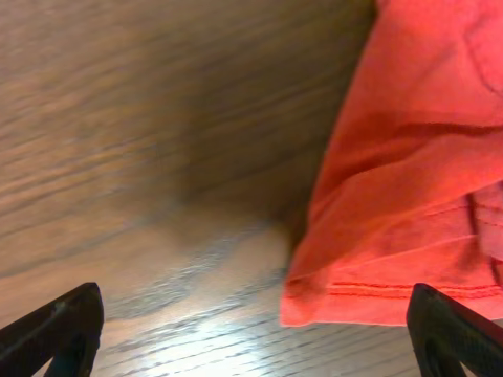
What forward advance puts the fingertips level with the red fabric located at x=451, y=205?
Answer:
56 millimeters
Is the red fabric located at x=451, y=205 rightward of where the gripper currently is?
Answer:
yes
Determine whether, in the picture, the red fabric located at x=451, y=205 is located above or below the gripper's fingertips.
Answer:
above
